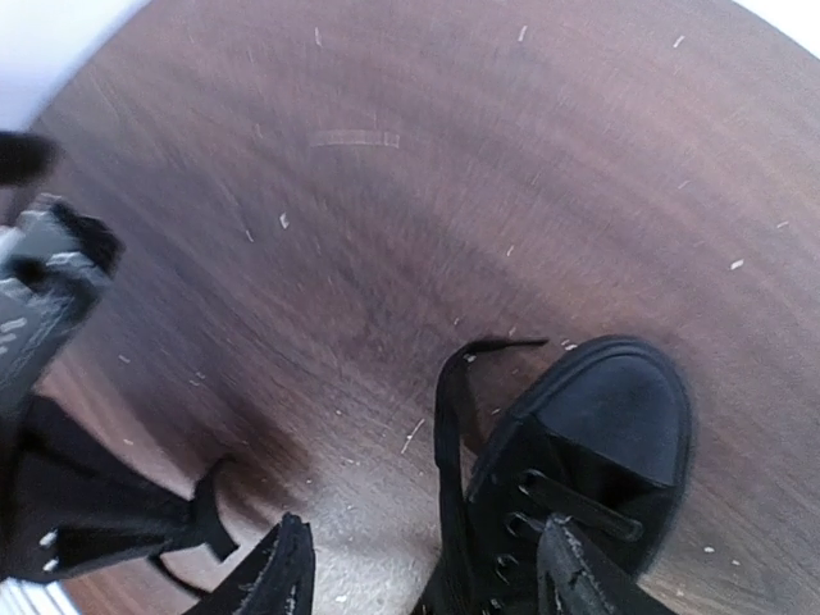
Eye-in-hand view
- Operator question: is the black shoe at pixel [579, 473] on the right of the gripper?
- yep
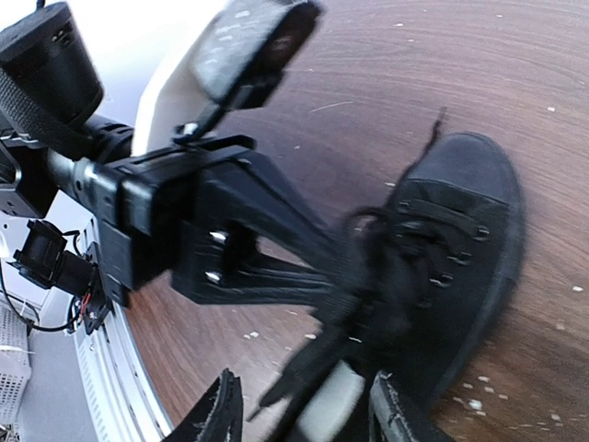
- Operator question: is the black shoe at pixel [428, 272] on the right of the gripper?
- yep
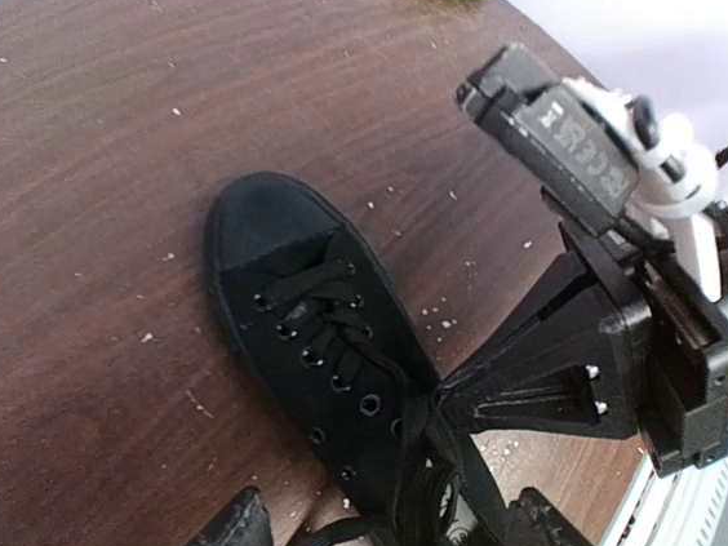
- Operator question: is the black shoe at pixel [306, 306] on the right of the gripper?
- nope
